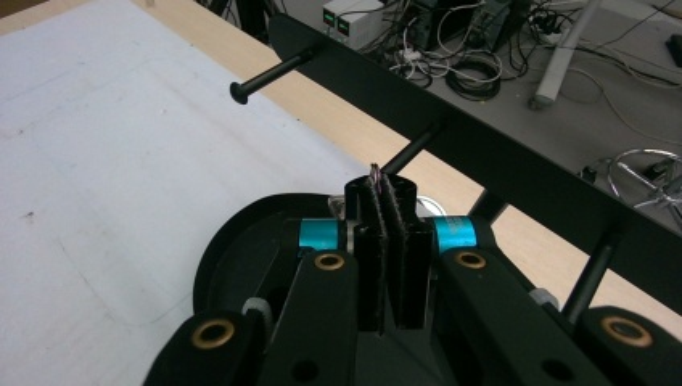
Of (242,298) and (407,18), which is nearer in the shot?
(242,298)

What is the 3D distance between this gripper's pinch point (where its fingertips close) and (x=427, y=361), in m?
0.185

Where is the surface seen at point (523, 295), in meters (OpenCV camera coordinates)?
(0.031, 0.018, 0.060)

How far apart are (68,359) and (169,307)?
0.073m

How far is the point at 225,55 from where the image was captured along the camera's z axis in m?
0.472

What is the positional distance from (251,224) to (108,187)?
0.490 ft

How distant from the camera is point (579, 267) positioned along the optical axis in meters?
0.300

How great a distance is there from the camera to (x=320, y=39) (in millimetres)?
147

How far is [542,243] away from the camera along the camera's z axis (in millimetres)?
312

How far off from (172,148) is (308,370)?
1.168 feet

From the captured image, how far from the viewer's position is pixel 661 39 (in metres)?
1.679

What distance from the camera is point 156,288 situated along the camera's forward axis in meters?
0.276

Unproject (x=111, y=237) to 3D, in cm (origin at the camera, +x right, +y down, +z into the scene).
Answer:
(-19.8, 3.9, 30.1)

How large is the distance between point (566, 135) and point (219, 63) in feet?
4.638

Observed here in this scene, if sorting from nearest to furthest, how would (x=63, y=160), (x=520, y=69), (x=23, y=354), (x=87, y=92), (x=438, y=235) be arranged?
(x=438, y=235) < (x=23, y=354) < (x=63, y=160) < (x=87, y=92) < (x=520, y=69)

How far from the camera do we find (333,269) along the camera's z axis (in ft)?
0.227

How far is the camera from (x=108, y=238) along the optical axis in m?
0.300

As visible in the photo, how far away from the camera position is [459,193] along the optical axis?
1.123 feet

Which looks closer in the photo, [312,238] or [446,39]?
[312,238]

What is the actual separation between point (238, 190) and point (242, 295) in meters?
0.100

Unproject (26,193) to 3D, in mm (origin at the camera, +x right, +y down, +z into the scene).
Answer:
(-292, 1, 323)

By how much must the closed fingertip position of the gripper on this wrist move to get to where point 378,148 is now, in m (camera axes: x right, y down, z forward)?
(0.032, -0.054, 0.265)

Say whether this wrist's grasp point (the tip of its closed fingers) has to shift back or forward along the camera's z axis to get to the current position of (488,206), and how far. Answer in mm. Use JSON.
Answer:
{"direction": "forward", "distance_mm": 41}

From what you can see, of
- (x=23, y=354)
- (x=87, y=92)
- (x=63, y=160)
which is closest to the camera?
(x=23, y=354)

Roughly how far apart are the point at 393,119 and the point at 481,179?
0.042 meters

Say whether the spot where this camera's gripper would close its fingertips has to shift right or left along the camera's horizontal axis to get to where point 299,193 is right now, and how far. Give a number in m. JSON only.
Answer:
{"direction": "left", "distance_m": 0.043}

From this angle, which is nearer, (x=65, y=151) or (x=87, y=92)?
(x=65, y=151)
